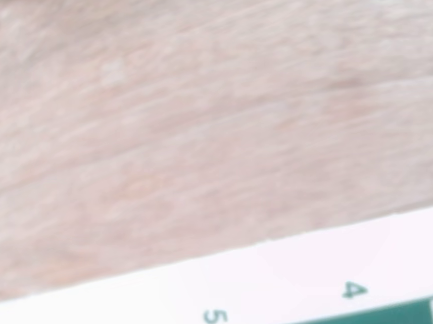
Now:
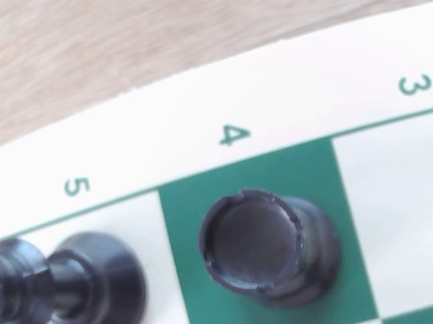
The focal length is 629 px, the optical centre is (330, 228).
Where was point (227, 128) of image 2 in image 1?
[349, 284]
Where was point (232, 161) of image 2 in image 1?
[352, 312]
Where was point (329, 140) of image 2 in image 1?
[428, 301]
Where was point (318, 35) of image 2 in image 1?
[423, 214]
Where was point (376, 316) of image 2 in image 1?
out of view
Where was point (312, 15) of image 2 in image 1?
[419, 196]
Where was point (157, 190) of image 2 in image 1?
out of view
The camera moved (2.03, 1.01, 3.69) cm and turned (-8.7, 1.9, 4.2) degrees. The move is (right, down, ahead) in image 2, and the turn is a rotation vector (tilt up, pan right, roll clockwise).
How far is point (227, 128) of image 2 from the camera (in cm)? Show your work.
In image 1: (349, 284)
Lens distortion: small
Corrected for the turn = (349, 284) rotated by (8.7, -1.9, -4.2) degrees = (329, 188)
Shift in x = 329 - 227 = 102 px
Pixels from centre = 329 - 330 = -1 px
Depth = (focal length * move right - pixels from centre * move ahead) / shift = (629 * 2.03 - (-1) * 3.69) / 102 = (1276.87 - (-3.69)) / 102 = 1280.56 / 102 = 12.6 cm
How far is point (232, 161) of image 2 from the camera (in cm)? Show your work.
In image 1: (352, 312)
Lens distortion: small
Corrected for the turn = (352, 312) rotated by (8.7, -1.9, -4.2) degrees = (334, 215)
Shift in x = 334 - 232 = 102 px
Pixels from centre = 334 - 330 = 4 px
Depth = (focal length * move right - pixels from centre * move ahead) / shift = (629 * 2.03 - 4 * 3.69) / 102 = (1276.87 - 14.76) / 102 = 1262.11 / 102 = 12.4 cm
